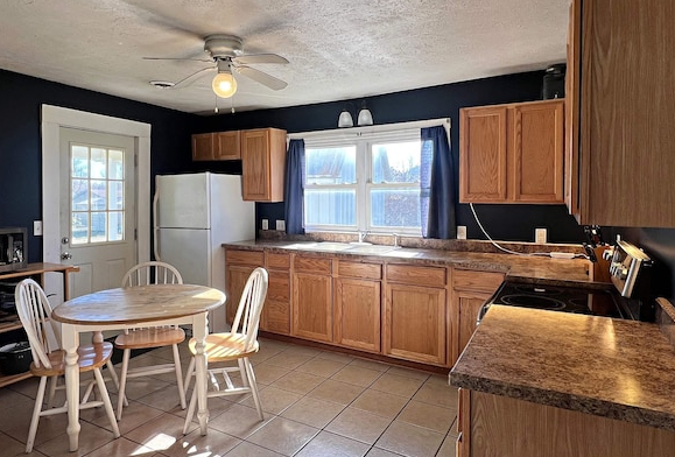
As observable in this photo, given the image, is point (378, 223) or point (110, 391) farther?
point (378, 223)

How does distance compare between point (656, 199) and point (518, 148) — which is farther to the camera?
point (518, 148)

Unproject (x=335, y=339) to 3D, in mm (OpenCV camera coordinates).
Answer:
(-23, 986, 3809)

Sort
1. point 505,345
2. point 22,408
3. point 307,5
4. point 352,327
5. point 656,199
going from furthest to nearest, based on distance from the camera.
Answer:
point 352,327, point 22,408, point 307,5, point 505,345, point 656,199

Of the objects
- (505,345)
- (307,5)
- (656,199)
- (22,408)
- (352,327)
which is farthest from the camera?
(352,327)

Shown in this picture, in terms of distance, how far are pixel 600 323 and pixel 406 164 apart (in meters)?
2.59

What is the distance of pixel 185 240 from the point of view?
14.3 feet

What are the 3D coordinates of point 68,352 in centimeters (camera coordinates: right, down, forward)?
(-141, 65, 221)

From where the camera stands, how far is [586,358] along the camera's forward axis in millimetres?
1309

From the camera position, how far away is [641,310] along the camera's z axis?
1694mm

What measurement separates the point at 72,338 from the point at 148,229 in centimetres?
240

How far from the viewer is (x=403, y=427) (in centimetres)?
259

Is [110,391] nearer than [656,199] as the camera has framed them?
No

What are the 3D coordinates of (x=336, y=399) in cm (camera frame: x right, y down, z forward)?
(-1, 117, 295)

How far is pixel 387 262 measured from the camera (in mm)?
3519

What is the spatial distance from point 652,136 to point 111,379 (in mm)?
3503

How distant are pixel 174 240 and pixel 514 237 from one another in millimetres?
3259

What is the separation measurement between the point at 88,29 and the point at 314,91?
196 cm

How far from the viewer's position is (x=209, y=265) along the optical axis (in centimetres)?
424

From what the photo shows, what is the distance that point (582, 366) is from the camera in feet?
4.07

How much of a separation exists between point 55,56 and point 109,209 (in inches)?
62.9

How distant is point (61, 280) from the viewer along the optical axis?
3605 mm

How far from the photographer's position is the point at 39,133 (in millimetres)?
3520
